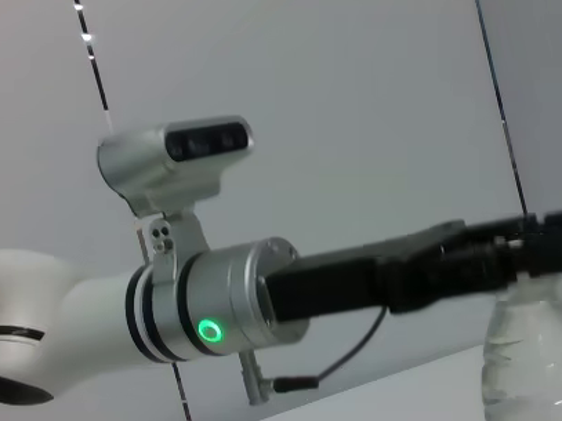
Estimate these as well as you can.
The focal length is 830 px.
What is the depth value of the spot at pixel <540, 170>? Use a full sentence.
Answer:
The distance between the camera and the spot at pixel <540, 170> comes out to 86.3 cm.
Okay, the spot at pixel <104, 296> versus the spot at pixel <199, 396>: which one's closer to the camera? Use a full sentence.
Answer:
When the spot at pixel <104, 296> and the spot at pixel <199, 396> are compared by distance to the camera, the closer is the spot at pixel <104, 296>.
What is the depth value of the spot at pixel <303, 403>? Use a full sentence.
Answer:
From the viewpoint of this photo, the spot at pixel <303, 403> is 85.1 cm away.
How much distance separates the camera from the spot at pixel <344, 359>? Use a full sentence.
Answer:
The camera is separated from the spot at pixel <344, 359> by 86.7 cm.
